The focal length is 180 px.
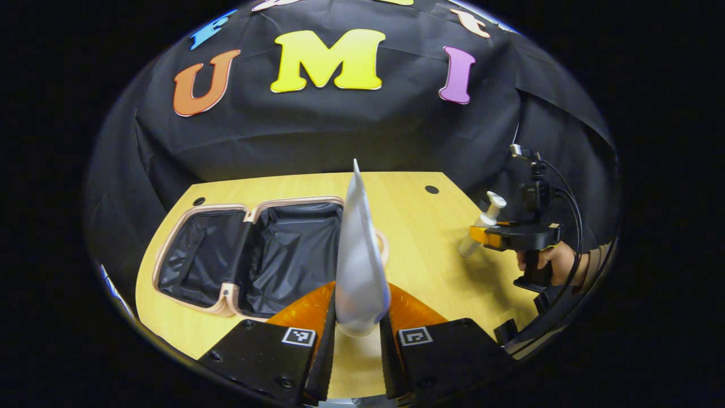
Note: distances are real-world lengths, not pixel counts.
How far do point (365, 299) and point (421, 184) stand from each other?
0.605 m

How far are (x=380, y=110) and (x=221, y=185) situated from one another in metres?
0.667

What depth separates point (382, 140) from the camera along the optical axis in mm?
578

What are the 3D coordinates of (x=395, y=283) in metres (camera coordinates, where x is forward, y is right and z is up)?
(0.325, 0.068, -0.174)

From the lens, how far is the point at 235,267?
22.9 centimetres

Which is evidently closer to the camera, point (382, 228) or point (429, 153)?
point (382, 228)

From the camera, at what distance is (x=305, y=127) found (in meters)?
0.499

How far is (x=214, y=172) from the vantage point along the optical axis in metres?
0.507

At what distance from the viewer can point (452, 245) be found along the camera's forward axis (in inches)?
16.14

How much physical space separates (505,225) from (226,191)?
83.2cm

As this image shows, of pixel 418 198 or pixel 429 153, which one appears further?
pixel 429 153

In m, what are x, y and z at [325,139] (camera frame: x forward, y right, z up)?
(0.539, -0.118, 0.248)

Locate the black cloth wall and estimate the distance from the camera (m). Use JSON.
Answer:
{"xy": [351, 130], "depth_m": 0.536}

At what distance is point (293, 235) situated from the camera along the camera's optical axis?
371 mm

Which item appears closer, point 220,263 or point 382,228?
point 220,263

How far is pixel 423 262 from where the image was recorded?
14.48 inches

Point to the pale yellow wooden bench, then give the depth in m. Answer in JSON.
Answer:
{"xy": [430, 238], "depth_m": 0.427}

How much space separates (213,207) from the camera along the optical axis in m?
0.347

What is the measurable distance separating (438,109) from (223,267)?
0.806 meters
